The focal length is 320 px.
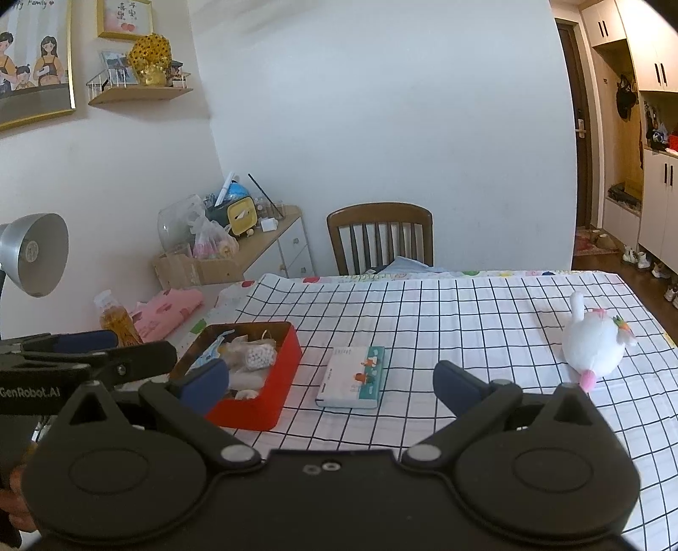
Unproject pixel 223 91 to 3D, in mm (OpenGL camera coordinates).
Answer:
(-512, 922, -1199)

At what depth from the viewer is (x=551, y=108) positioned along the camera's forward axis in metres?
0.926

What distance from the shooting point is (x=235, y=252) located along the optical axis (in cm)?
103.8

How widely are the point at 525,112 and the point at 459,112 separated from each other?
29.9 cm

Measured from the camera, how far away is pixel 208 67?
1.141 meters

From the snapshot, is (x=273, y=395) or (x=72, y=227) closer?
(x=273, y=395)

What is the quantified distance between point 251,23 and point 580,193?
301.4cm

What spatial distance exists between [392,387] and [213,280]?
0.673 m

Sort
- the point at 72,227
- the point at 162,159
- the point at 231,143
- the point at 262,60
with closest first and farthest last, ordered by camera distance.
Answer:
the point at 72,227 < the point at 162,159 < the point at 262,60 < the point at 231,143

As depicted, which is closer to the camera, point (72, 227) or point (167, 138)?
point (72, 227)

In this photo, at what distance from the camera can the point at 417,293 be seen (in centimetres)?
64.9

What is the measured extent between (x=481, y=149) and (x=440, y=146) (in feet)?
0.576

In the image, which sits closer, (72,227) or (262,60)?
(72,227)

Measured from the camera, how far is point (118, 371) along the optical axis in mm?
129

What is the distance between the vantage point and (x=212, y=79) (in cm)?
117.1

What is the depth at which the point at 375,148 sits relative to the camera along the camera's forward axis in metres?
1.215

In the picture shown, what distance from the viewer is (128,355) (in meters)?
0.137

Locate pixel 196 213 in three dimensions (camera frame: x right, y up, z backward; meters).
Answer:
(-0.413, 0.229, -0.875)

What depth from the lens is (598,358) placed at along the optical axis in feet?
1.012

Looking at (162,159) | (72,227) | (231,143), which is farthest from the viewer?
(231,143)

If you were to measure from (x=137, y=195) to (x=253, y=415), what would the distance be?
90.5 cm

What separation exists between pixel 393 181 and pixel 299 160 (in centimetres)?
42.3

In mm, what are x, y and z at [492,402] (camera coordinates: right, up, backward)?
(44, -31, -75)
